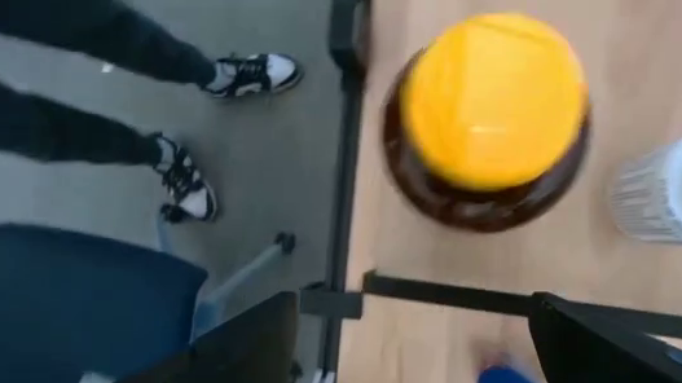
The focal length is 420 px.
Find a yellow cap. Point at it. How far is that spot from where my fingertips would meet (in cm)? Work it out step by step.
Where the fingertips would meet: pixel (419, 307), depth ≈ 10.9 cm
Yellow cap: pixel (495, 84), depth ≈ 10.4 cm
Ahead = object depth - fingertip depth = 10.4 - 10.9 = -0.5 cm
Right of the fingertips ≈ 1.8 cm
Down from the fingertips ≈ -5.6 cm
Distance = √(ahead² + right² + down²) = √((-0.5)² + 1.8² + (-5.6)²) = 5.9 cm
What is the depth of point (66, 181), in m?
1.345
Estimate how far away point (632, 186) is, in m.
0.195
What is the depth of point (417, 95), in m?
0.110
